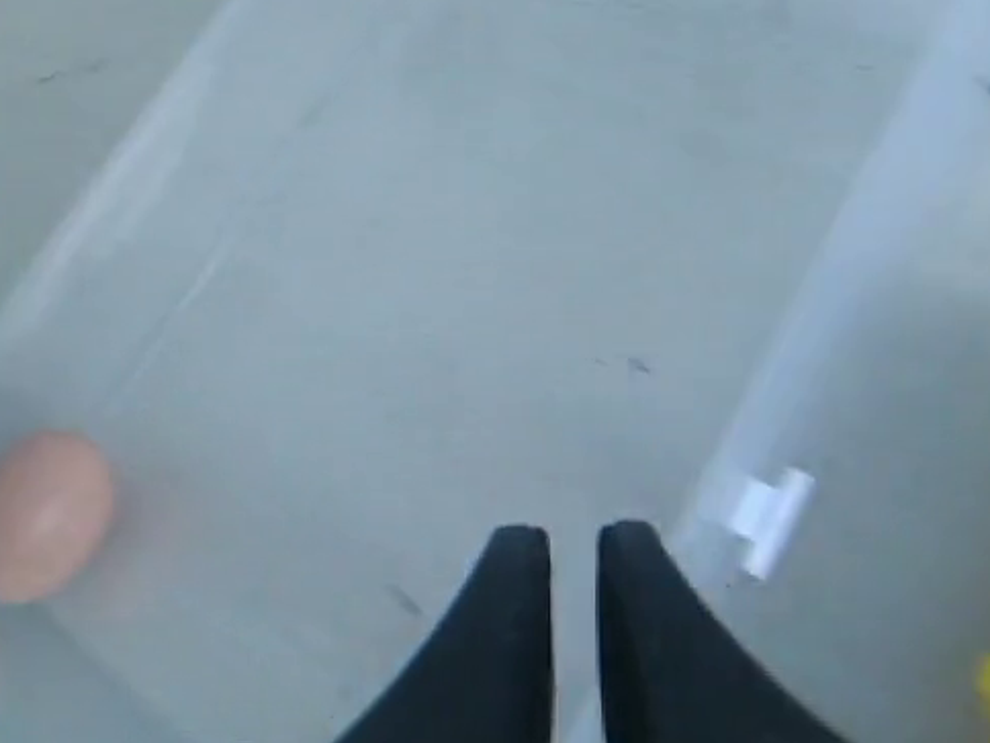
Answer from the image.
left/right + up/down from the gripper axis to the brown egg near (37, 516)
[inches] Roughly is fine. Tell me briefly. Move the gripper 6 in left and 4 in down.
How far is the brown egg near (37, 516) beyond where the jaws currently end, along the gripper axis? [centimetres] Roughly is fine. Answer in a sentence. The forward offset of the brown egg near (37, 516) from the gripper's fingertips along the approach axis is 17 cm.
